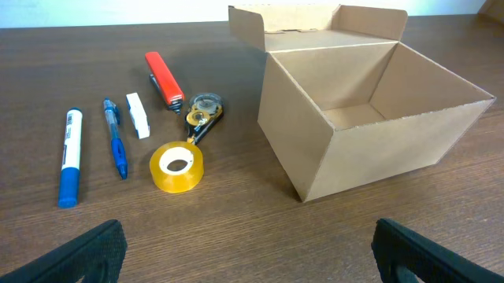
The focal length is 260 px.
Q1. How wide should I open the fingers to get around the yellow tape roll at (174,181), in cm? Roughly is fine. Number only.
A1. 5

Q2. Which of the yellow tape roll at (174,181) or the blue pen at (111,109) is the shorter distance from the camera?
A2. yellow tape roll

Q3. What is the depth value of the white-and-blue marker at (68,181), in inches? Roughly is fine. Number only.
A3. 9

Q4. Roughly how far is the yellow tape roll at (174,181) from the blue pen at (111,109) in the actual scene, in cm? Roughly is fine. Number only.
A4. 15

